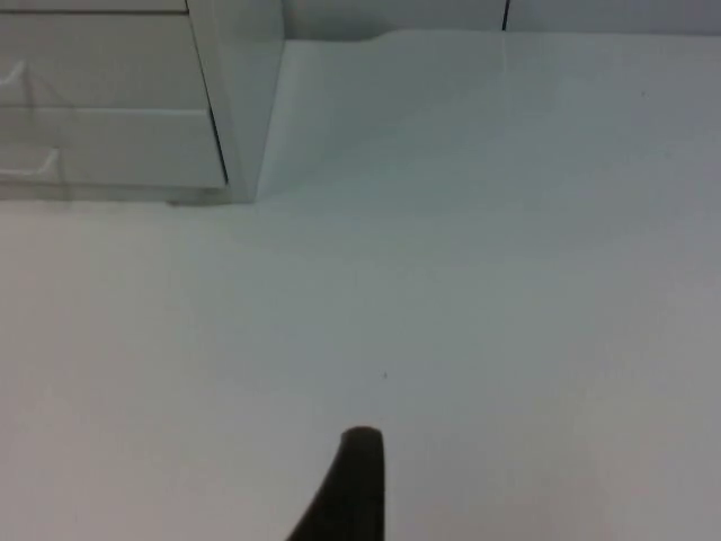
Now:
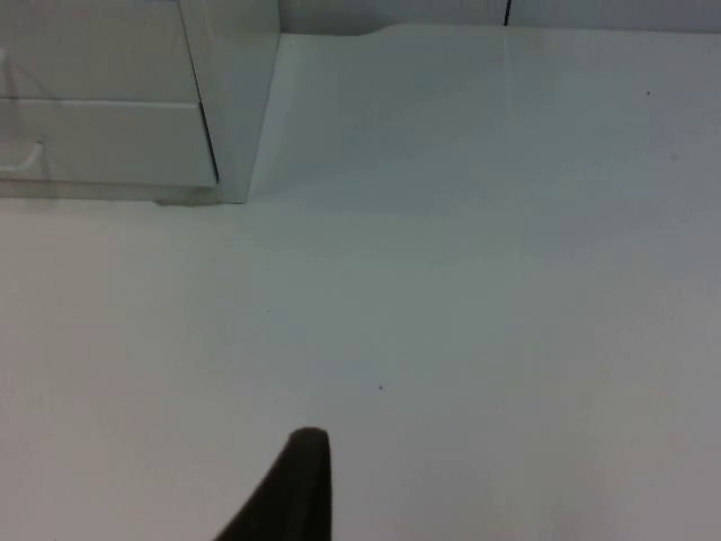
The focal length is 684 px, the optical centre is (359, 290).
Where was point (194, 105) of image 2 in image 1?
[204, 111]
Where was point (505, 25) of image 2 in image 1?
[503, 29]
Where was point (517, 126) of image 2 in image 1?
[515, 128]
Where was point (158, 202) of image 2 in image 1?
[170, 203]
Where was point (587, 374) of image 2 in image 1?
[581, 367]
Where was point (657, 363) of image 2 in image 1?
[648, 356]
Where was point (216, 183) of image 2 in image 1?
[225, 184]
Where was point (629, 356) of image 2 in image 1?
[621, 350]
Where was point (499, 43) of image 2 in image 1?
[498, 47]
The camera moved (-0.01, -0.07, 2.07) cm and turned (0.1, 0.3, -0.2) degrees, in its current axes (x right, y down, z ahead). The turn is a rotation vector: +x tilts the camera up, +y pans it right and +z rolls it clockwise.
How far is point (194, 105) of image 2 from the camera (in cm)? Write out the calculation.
Match in image 1: (204, 111)
Lens distortion: small
Corrected for the turn = (204, 111) rotated by (-0.1, -0.3, 0.2) degrees = (201, 112)
Disparity in x = 201 - 194 = 7 px, too small to triangulate
Estimated depth ~ 47.6 cm
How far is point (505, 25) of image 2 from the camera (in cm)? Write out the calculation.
Match in image 1: (503, 29)
Lens distortion: small
Corrected for the turn = (503, 29) rotated by (-0.1, -0.3, 0.2) degrees = (500, 31)
Disparity in y = 31 - 25 = 6 px, too small to triangulate
Estimated depth ~ 71.0 cm
